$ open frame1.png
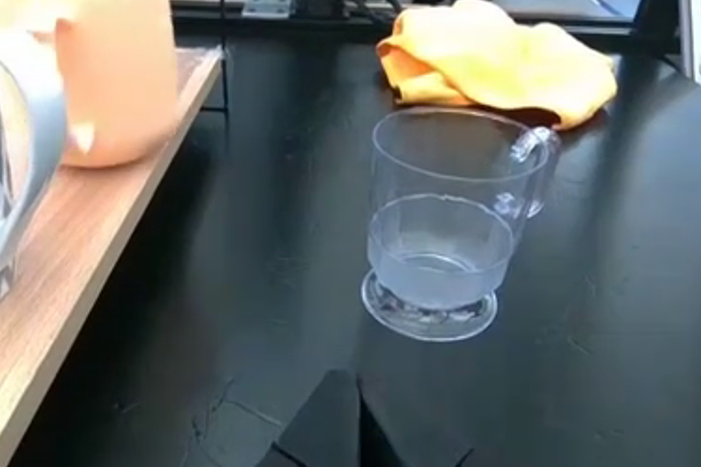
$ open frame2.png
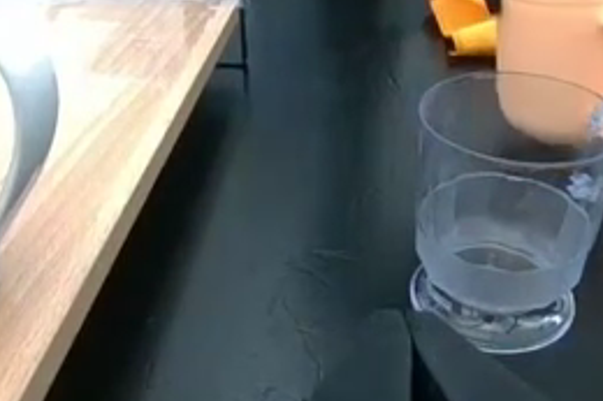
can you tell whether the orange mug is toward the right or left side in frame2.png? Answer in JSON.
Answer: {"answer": "right"}
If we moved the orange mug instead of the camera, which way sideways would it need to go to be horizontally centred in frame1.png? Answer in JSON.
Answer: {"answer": "right"}
